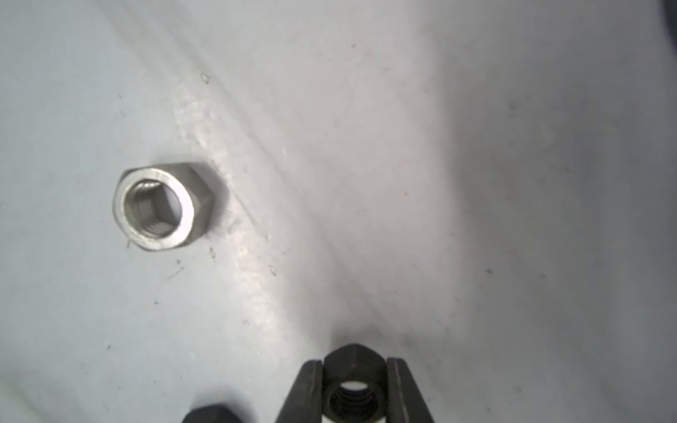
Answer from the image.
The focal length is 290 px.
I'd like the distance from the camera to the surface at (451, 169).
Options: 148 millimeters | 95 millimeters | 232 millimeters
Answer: 95 millimeters
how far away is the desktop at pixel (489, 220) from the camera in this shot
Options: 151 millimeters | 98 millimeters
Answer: 98 millimeters
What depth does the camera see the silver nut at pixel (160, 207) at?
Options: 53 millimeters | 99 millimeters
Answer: 99 millimeters
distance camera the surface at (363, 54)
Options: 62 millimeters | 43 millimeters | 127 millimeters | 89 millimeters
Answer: 89 millimeters
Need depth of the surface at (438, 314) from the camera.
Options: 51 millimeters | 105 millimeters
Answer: 105 millimeters
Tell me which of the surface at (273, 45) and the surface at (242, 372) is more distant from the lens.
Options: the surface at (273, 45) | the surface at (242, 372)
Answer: the surface at (242, 372)
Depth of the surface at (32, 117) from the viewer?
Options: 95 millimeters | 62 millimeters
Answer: 95 millimeters
